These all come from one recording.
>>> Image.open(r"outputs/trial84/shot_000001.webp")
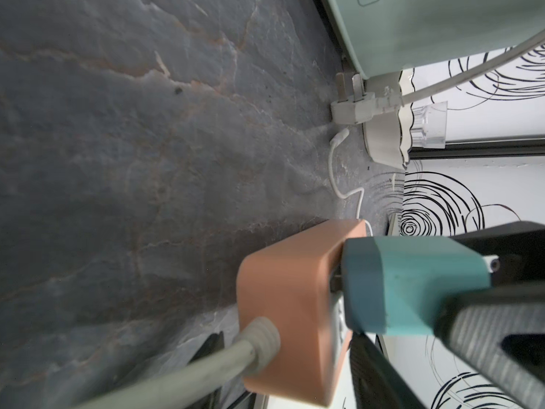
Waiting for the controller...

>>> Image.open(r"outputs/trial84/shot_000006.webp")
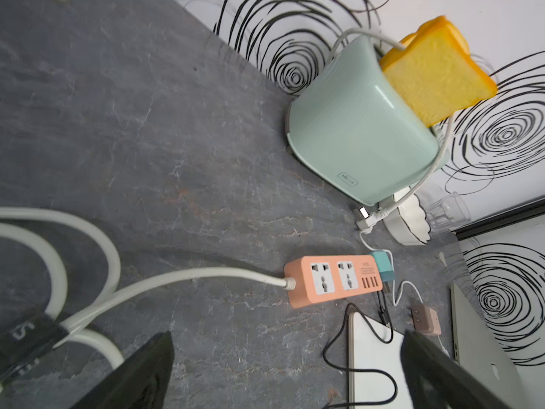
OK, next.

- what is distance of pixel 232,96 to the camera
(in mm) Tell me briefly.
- In camera coordinates, pixel 232,96 has a depth of 369 millimetres.
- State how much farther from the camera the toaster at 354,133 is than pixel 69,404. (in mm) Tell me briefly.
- How much farther the toaster at 354,133 is than pixel 69,404 from the camera: 172 millimetres.
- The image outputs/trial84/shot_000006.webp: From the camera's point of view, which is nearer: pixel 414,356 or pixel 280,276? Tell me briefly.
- Weighing pixel 414,356 against pixel 280,276 for camera distance, the nearer is pixel 414,356.
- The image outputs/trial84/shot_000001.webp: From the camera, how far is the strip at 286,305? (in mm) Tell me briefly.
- The camera sees the strip at 286,305 at a depth of 84 millimetres.
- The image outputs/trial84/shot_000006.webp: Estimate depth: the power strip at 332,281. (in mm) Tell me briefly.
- The camera is separated from the power strip at 332,281 by 293 millimetres.
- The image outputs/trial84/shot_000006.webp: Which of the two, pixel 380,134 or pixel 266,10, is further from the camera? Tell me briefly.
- Of pixel 380,134 and pixel 266,10, the one with the larger depth is pixel 266,10.
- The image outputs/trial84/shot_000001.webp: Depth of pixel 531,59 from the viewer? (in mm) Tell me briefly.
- Along the camera's viewing axis, pixel 531,59 is 398 millimetres out.
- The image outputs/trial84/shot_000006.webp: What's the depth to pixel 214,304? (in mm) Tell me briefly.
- The distance from the camera to pixel 214,304 is 232 millimetres.
